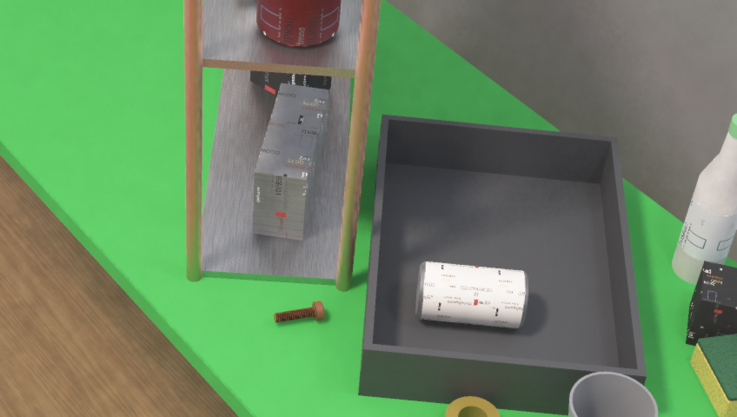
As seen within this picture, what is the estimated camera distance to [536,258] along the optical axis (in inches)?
66.52

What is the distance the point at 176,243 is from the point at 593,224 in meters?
0.518

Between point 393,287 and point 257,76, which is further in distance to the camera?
point 257,76

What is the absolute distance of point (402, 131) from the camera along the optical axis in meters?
1.763

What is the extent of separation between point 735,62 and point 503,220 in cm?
42.6

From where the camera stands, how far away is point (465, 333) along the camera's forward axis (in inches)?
62.53

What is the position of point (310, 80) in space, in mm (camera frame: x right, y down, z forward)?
(-76, -169, 1837)

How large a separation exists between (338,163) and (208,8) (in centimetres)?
36.2

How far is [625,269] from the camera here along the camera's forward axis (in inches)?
62.49

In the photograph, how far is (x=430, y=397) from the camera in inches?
59.32

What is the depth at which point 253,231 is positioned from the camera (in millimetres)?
1668

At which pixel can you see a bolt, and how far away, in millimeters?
[302,313], 1574 millimeters

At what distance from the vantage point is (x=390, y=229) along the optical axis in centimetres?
170.6

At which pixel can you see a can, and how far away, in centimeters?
(472, 294), 155.5 centimeters

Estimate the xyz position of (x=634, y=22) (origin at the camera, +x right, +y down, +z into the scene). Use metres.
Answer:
(0.386, -0.270, 2.016)

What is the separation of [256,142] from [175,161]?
4.26 inches

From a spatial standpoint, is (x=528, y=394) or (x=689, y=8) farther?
(x=689, y=8)

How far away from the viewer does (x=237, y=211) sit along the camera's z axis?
1.697 metres

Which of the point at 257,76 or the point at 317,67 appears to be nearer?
the point at 317,67
